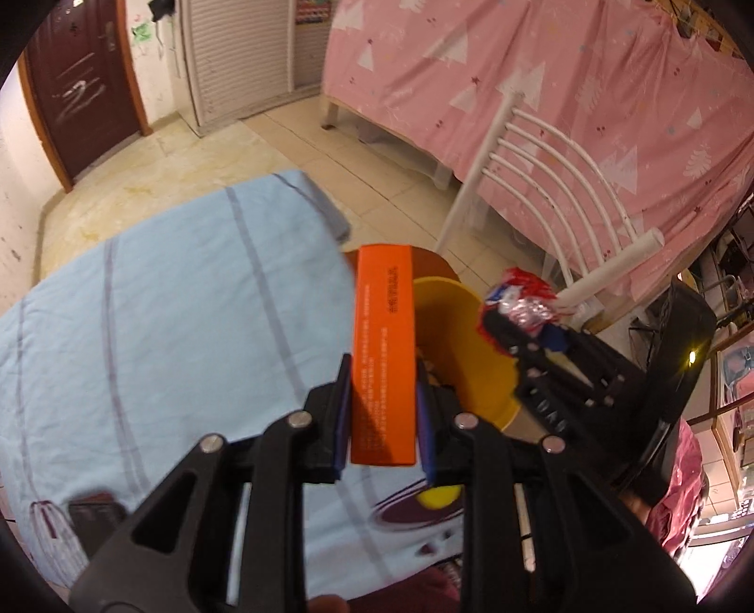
In this image, is the orange box seen at (383, 373) narrower than 0.05 m?
A) Yes
B) No
A) Yes
Distance of the yellow bin seen at (483, 377) from the lens?
A) 0.219 m
B) 0.421 m
B) 0.421 m
